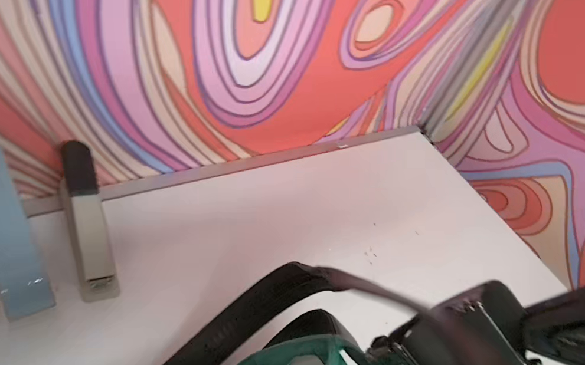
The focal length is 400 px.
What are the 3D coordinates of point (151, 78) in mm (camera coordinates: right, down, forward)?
(-150, -102, 452)

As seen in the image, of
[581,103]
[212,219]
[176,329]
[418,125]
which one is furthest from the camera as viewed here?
[418,125]

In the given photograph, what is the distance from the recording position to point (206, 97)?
508mm

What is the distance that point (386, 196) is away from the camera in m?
0.625

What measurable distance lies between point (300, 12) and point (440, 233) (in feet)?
1.174

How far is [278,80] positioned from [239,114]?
0.068 m

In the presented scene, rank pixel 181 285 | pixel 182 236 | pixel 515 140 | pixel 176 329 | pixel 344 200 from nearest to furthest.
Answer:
pixel 176 329, pixel 181 285, pixel 182 236, pixel 344 200, pixel 515 140

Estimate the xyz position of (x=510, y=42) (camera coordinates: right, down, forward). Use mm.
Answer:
(381, -225, 702)

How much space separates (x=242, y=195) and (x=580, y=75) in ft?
1.818

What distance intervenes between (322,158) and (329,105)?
0.079m

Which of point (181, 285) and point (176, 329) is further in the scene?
point (181, 285)

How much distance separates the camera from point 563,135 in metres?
0.649

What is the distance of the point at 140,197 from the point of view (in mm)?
477

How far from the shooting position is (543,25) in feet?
2.156

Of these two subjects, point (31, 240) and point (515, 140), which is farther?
point (515, 140)

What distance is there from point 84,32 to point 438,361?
1.280ft

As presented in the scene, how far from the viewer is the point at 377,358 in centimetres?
21.8

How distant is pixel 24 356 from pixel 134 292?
9.9 cm

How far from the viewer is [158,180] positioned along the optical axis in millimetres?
522

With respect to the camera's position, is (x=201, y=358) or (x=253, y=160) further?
(x=253, y=160)

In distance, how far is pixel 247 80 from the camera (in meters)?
0.524

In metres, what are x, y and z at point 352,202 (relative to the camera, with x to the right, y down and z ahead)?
(0.091, 0.030, 0.588)

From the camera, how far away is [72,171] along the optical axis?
1.330ft
